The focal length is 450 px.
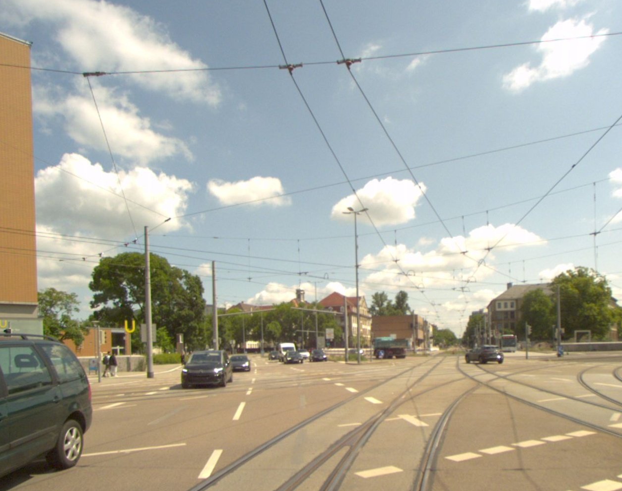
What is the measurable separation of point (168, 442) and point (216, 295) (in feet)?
128

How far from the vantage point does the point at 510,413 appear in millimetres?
10413

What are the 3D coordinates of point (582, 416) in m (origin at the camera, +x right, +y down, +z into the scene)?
(6.40, 3.94, 9.70)

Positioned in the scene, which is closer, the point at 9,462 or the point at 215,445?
the point at 9,462

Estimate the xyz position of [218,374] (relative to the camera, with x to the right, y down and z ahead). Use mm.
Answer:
(-3768, 5287, 18103)

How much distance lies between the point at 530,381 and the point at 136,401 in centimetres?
1616

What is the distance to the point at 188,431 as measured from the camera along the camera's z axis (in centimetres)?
878

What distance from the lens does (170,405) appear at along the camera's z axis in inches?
521

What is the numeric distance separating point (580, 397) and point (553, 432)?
21.7 ft

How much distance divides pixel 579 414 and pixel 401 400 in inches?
208

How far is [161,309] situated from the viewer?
7848cm

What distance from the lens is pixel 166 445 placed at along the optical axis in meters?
7.48

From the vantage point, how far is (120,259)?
272ft

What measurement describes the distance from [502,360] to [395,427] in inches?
1089

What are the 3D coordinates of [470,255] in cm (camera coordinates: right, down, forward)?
(678, 46, 1919)

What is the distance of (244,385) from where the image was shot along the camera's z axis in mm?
20489

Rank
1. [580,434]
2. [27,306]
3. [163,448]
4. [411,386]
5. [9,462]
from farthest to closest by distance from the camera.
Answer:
[27,306], [411,386], [580,434], [163,448], [9,462]

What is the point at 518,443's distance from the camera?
7.26 m

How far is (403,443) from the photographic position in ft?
24.5

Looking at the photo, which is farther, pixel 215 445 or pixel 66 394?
pixel 215 445

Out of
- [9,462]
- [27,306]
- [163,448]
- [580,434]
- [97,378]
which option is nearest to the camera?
[9,462]

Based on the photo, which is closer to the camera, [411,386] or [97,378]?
[411,386]

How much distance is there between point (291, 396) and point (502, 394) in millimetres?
7315
